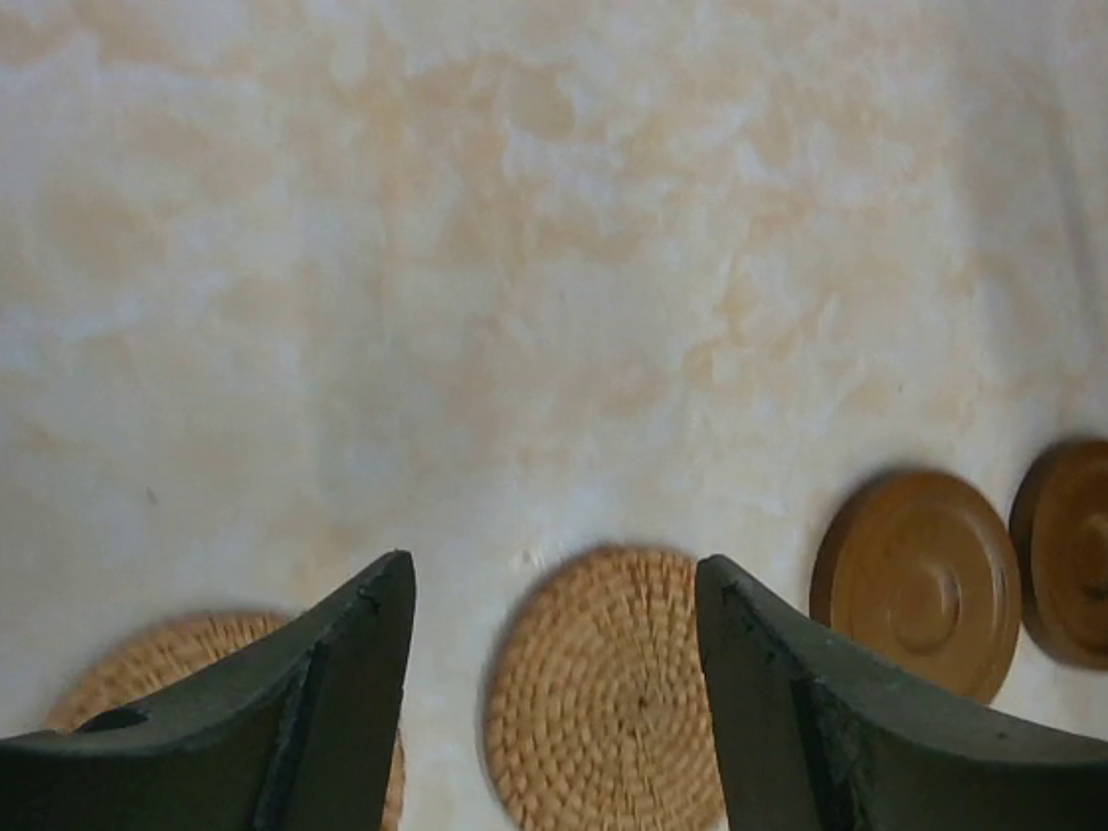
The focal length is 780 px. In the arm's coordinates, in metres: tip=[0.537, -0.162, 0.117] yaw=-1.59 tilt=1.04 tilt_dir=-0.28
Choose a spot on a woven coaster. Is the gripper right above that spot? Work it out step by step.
Woven coaster: pixel (186, 644)
Spot straight below the gripper: (437, 572)
Offset right in the image ≈ -0.069 m
Offset up in the image ≈ -0.018 m
Image right, in the arm's axes = (cos(yaw), sin(yaw)) = (cos(-1.59), sin(-1.59)) = (-0.019, -1.000)
Image up, in the arm's axes = (-sin(yaw), cos(yaw)) = (1.000, -0.019)
Move = offset right * image right + offset up * image up = -0.069 * (-0.019, -1.000) + (-0.018) * (1.000, -0.019) = (-0.017, 0.069) m
New position = tip + move = (0.537, -0.162) + (-0.017, 0.069) = (0.520, -0.093) m
Length of the move = sqrt((-0.017)^2 + 0.069^2) = 0.071 m
Lined up (within 0.02 m)? 0.071 >= 0.02, so no
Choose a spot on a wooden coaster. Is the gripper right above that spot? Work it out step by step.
Wooden coaster: pixel (1087, 515)
Spot straight below the gripper: (437, 572)
Offset right in the image ≈ 0.310 m
Offset up in the image ≈ 0.023 m
Image right, in the arm's axes = (cos(yaw), sin(yaw)) = (cos(-1.59), sin(-1.59)) = (-0.019, -1.000)
Image up, in the arm's axes = (-sin(yaw), cos(yaw)) = (1.000, -0.019)
Move = offset right * image right + offset up * image up = 0.310 * (-0.019, -1.000) + 0.023 * (1.000, -0.019) = (0.017, -0.310) m
New position = tip + move = (0.537, -0.162) + (0.017, -0.310) = (0.554, -0.472) m
Length of the move = sqrt(0.017^2 + (-0.310)^2) = 0.310 m
Lined up (within 0.02 m)? 0.310 >= 0.02, so no
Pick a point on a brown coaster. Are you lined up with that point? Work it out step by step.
Brown coaster: pixel (600, 721)
Spot straight below the gripper: (437, 572)
Offset right in the image ≈ 0.055 m
Offset up in the image ≈ -0.049 m
Image right, in the arm's axes = (cos(yaw), sin(yaw)) = (cos(-1.59), sin(-1.59)) = (-0.019, -1.000)
Image up, in the arm's axes = (-sin(yaw), cos(yaw)) = (1.000, -0.019)
Move = offset right * image right + offset up * image up = 0.055 * (-0.019, -1.000) + (-0.049) * (1.000, -0.019) = (-0.050, -0.054) m
New position = tip + move = (0.537, -0.162) + (-0.050, -0.054) = (0.487, -0.216) m
Length of the move = sqrt((-0.050)^2 + (-0.054)^2) = 0.074 m
Lined up (within 0.02 m)? 0.074 >= 0.02, so no
